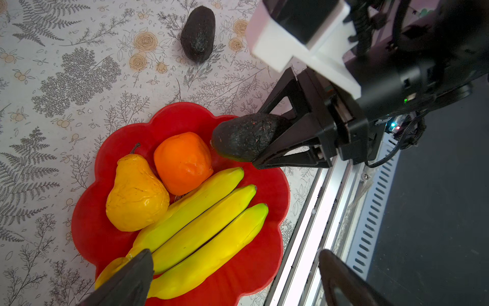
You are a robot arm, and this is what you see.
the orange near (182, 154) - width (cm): 7
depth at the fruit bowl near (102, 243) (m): 0.20
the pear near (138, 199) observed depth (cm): 19
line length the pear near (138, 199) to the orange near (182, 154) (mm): 65
